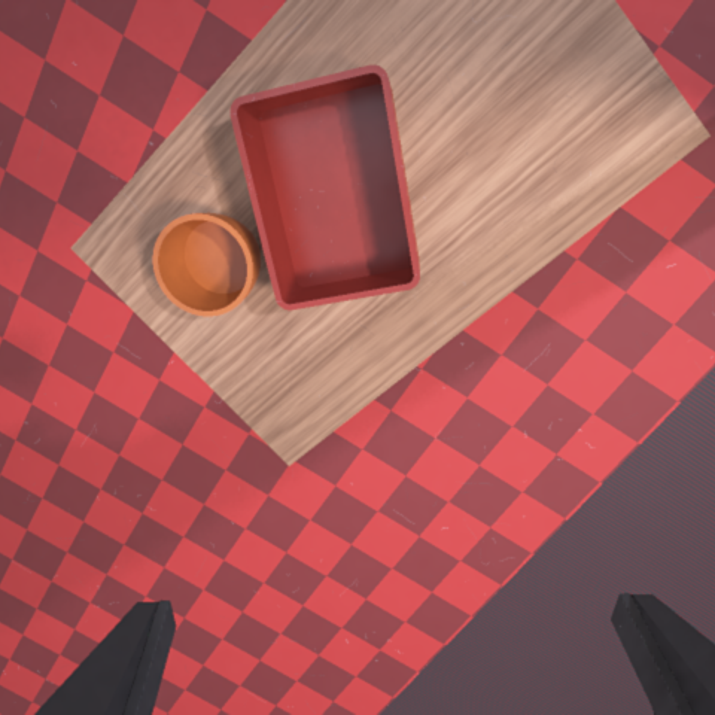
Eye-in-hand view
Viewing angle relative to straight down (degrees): 20 degrees
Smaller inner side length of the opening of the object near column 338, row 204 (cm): 9.7 cm
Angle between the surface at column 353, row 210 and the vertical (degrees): 90 degrees
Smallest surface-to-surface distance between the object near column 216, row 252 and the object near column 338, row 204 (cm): 1.5 cm
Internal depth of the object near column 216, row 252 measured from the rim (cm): 4.1 cm
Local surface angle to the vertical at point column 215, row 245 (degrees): 90 degrees
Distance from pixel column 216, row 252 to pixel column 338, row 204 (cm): 10.9 cm
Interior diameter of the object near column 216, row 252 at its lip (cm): 7.0 cm
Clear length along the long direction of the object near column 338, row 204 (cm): 13.7 cm
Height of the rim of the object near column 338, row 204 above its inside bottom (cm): 5.8 cm
